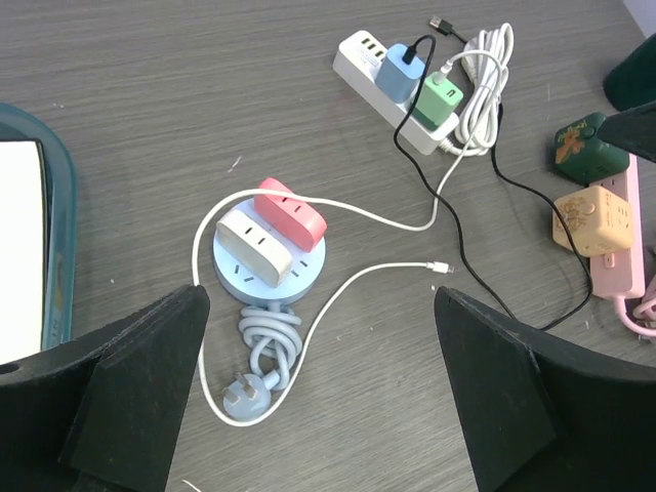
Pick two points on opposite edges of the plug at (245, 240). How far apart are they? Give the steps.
True span ≈ 6.4 cm
Edge pixels: (220, 220), (287, 274)
Span in the image = √((287 − 220)² + (274 − 220)²) = 86 px
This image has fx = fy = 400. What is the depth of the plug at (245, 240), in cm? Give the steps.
Depth = focal length × true span / span in the image = 400 × 6.4 / 86 = 29.8 cm
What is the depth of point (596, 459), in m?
0.065
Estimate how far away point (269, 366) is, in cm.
35.9
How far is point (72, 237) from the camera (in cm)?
28.0
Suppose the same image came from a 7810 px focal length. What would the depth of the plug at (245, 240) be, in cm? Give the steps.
Depth = focal length × true span / span in the image = 7810 × 6.4 / 86 = 581.2 cm
